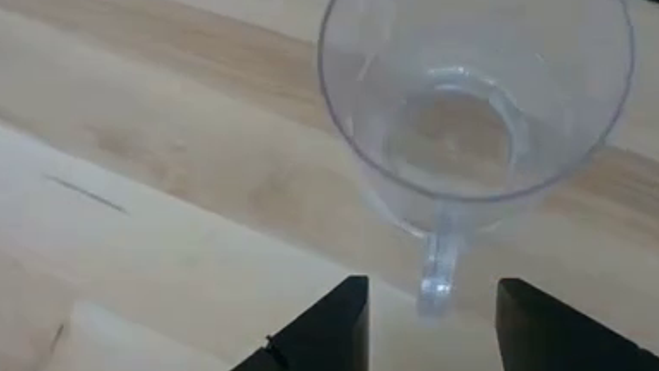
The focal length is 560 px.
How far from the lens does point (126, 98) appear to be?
227 millimetres

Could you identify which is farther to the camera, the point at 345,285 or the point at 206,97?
the point at 206,97

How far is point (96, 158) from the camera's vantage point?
222mm

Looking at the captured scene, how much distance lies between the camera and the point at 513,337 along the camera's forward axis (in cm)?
9.0

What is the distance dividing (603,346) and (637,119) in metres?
0.155

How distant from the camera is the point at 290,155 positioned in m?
0.212

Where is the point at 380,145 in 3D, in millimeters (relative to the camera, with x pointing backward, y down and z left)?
(-207, -15, -19)

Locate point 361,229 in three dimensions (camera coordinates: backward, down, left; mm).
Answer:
(-200, 16, -12)

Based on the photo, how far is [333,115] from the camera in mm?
207

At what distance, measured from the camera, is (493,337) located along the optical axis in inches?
7.25

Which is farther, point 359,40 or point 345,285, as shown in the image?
point 359,40

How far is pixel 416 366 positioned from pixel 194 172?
0.108m

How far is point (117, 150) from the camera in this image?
0.222 metres

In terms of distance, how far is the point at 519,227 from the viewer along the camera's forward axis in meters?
0.193

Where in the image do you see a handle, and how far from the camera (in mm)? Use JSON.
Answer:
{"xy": [435, 275], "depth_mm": 192}

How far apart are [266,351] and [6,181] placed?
0.191m

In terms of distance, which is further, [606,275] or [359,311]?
[606,275]

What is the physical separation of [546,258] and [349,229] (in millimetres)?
71
